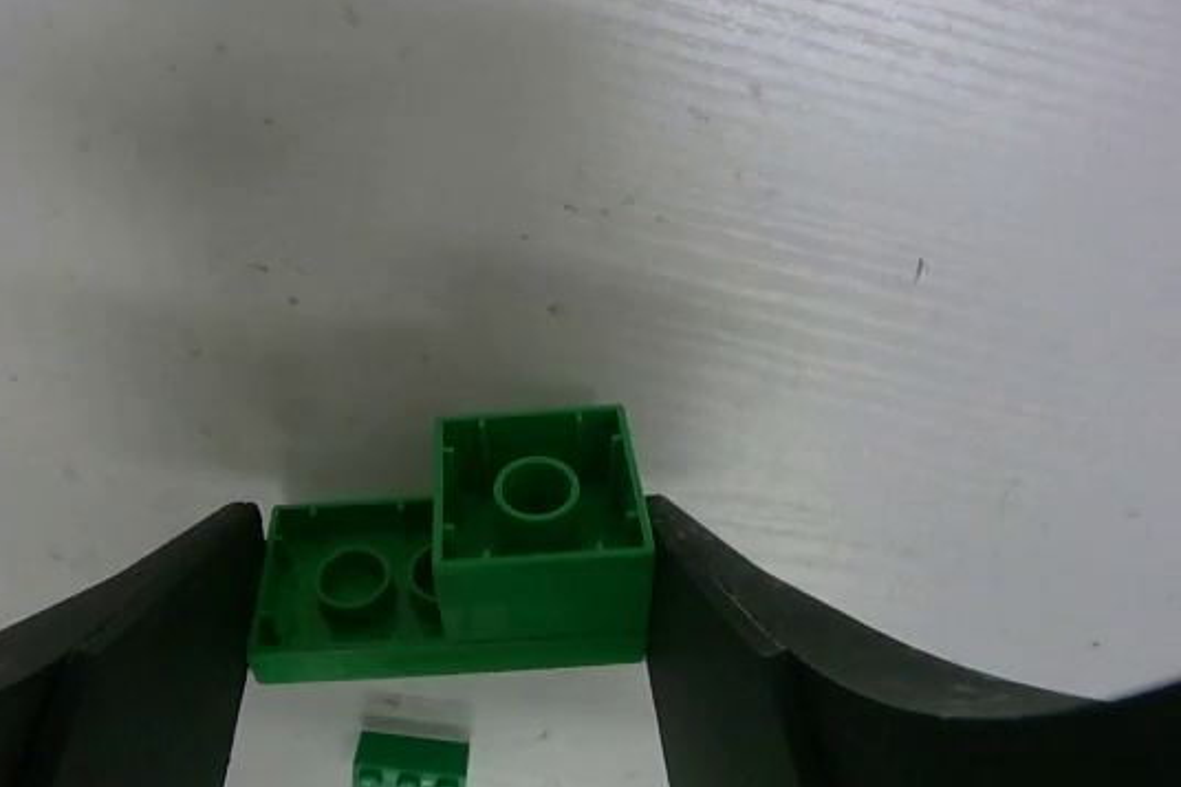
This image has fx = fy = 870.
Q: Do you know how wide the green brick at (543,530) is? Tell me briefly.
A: Around 3.0 centimetres across.
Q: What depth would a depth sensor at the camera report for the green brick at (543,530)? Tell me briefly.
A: Roughly 12.6 centimetres.
